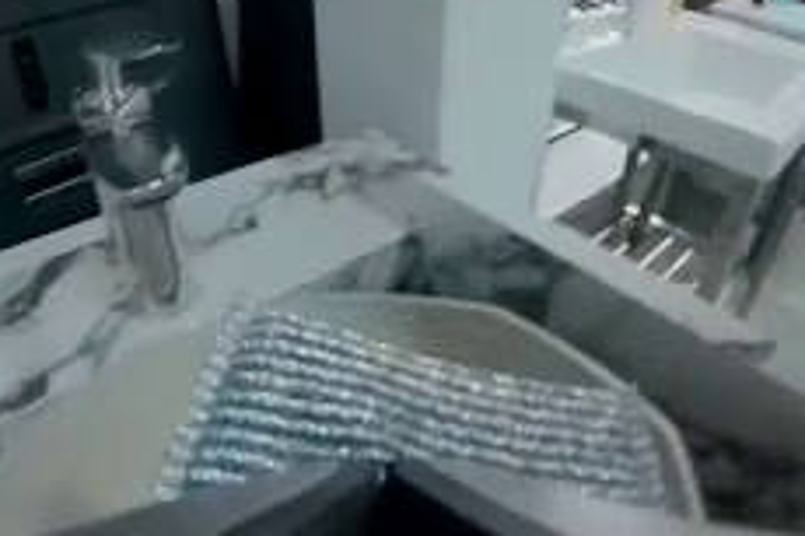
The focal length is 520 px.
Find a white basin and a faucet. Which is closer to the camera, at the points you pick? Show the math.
White basin: at (712, 64), depth ≈ 83.1 cm
Faucet: at (134, 159), depth ≈ 27.4 cm
Depths: 27.4 < 83.1
Closer to the camera: faucet
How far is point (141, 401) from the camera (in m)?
0.283
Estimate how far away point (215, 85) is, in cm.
73.6
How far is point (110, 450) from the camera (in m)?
0.261
